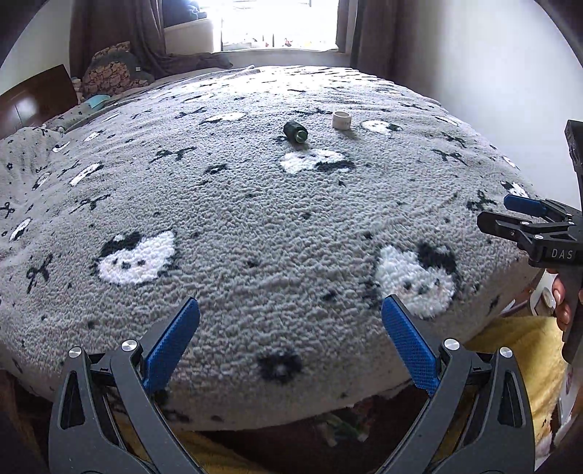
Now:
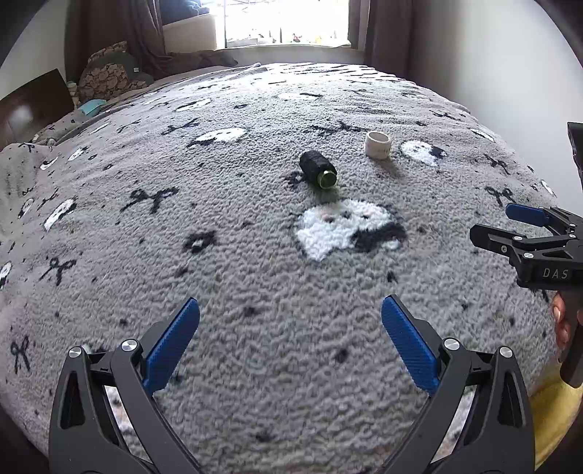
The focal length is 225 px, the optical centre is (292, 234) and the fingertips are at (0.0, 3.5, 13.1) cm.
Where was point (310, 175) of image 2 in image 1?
[289, 133]
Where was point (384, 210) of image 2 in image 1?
[341, 154]
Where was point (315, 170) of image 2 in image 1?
[292, 130]
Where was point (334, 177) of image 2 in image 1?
[306, 135]
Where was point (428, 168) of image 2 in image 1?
[382, 136]
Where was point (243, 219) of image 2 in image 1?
[245, 158]
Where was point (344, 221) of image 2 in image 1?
[311, 158]
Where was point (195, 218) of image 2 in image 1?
[211, 159]
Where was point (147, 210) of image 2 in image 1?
[173, 159]
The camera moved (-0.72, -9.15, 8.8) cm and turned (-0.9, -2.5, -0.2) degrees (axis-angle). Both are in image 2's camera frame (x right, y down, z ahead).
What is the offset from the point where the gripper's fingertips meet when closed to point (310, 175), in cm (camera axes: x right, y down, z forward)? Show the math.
In image 1: (289, 133)
Lens distortion: too large to triangulate
Depth ≈ 21.5 cm
Right of the camera ≈ 1.8 cm
Down from the camera ≈ -5.8 cm
From the fingertips = (right, down, depth) - fingertips = (1.8, -5.8, 21.5) - (0.0, 3.5, 13.1) = (1.8, -9.3, 8.4) cm
If I closed now, would that point be between the fingertips? no
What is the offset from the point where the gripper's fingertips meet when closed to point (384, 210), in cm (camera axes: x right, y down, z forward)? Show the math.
In image 1: (341, 154)
Lens distortion: too large to triangulate
Depth ≈ 19.8 cm
Right of the camera ≈ 8.7 cm
Down from the camera ≈ -2.3 cm
From the fingertips = (right, down, depth) - fingertips = (8.7, -2.3, 19.8) - (0.0, 3.5, 13.1) = (8.7, -5.8, 6.7) cm
If I closed now, would that point be between the fingertips? no
